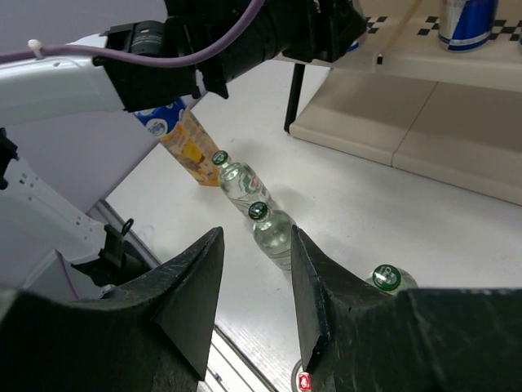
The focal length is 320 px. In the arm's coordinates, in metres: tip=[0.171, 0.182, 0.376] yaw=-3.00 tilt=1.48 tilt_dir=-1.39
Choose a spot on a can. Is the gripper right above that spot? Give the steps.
Can: pixel (466, 20)
Spot straight below the gripper: (370, 351)
Offset right in the picture ≈ 0.177 m
Offset up in the picture ≈ 0.261 m
Picture right, in the arm's axes = (cos(yaw), sin(yaw)) = (cos(-3.00), sin(-3.00)) = (-0.990, -0.141)
Picture up, in the arm's axes = (-sin(yaw), cos(yaw)) = (0.141, -0.990)
Move = offset right × picture right + offset up × picture up = 0.177 × (-0.990, -0.141) + 0.261 × (0.141, -0.990) = (-0.138, -0.283) m
Target = tip + move = (0.171, 0.182) + (-0.138, -0.283) = (0.033, -0.101) m
Distance to move = √((-0.138)² + (-0.283)²) = 0.315 m
Lined up (within 0.02 m)? 0.315 ≥ 0.02, so no
